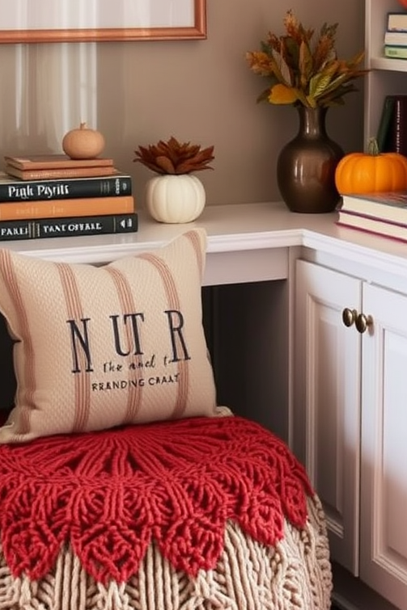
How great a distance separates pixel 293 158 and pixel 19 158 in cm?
61

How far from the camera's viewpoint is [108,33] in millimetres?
3035

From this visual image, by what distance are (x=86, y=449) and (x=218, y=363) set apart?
0.94 metres

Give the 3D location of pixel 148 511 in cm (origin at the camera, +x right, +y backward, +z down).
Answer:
(-9, -227, 33)

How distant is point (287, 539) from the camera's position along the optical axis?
2.40 m

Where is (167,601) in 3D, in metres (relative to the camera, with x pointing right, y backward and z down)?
(-0.06, -2.25, 0.47)

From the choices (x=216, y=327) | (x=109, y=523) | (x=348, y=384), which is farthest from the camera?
(x=216, y=327)

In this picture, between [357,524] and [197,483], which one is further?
[357,524]

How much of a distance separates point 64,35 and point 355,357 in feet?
3.12

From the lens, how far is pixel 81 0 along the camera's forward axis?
3.00 meters

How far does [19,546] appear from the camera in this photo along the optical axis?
2.26m

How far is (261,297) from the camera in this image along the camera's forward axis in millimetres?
3082

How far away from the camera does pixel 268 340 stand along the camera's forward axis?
10.1 feet

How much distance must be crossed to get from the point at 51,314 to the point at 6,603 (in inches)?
20.5

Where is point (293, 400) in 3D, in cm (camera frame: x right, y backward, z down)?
(19, -298, 20)

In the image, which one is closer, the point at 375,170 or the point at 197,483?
the point at 197,483

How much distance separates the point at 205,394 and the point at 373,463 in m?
0.35

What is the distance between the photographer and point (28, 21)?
2972 mm

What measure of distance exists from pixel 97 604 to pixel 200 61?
1398mm

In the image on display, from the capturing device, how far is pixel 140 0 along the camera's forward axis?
305cm

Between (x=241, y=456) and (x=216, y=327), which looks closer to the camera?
(x=241, y=456)

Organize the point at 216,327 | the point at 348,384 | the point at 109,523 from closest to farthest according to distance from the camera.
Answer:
the point at 109,523 → the point at 348,384 → the point at 216,327

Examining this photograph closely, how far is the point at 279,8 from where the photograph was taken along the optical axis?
321 cm
